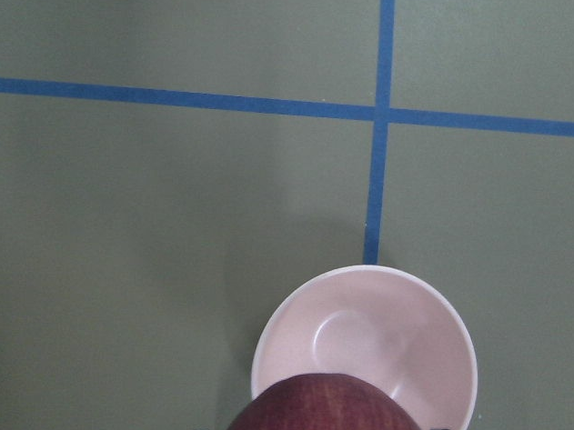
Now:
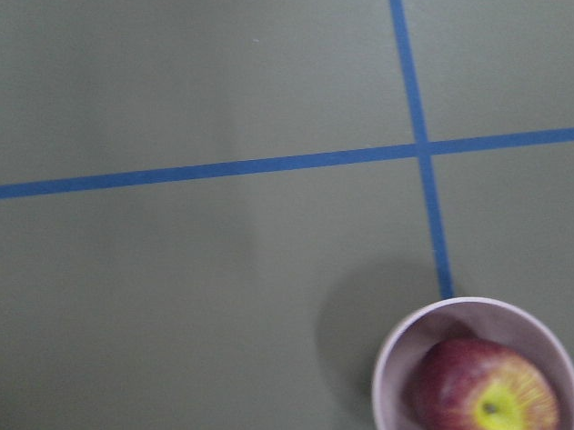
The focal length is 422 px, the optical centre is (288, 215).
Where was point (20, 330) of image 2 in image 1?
out of view
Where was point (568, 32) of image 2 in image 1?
out of view
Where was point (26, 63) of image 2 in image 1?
out of view
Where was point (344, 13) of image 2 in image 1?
out of view
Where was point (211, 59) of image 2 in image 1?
out of view
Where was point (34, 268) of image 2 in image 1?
out of view
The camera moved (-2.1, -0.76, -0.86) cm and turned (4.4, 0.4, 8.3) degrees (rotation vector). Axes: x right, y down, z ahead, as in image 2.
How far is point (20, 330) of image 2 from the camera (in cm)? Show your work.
Same point in image 1: out of view, so can't triangulate
Depth ≈ 28.4 cm
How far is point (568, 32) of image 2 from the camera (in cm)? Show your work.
Same point in image 1: out of view, so can't triangulate
Depth ≈ 31.0 cm
